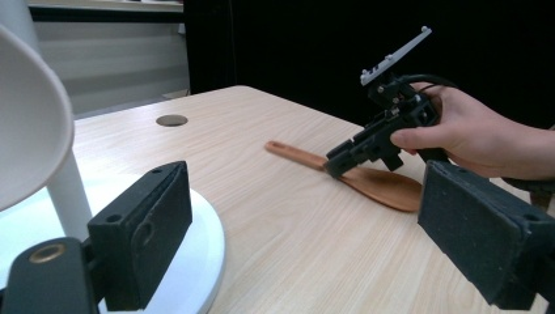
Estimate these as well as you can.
Find the distance between the spot at <516, 217> and the spatula at <385, 187>. Report lengths in cm. Return JSON.
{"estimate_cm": 30.0}
Between the spatula at <385, 187> and the spot at <245, 149>, which is at greater depth? Return JSON.
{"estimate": "spot at <245, 149>"}
I'd like the distance from the camera to the spot at <105, 58>. Report lengths in cm. Return JSON.
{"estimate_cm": 135.3}
Report the point-to-point distance between the spot at <24, 17> and the spot at <198, 223>. Report lengths in cm. Return JSON.
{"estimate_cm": 18.3}
Distance of the spot at <24, 17> from the lens (cm)? Return JSON.
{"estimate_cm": 13.7}
Tell me the distance between the spot at <245, 149> and the spot at <204, 266>. Report lengths in cm. Return JSON.
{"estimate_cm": 21.1}
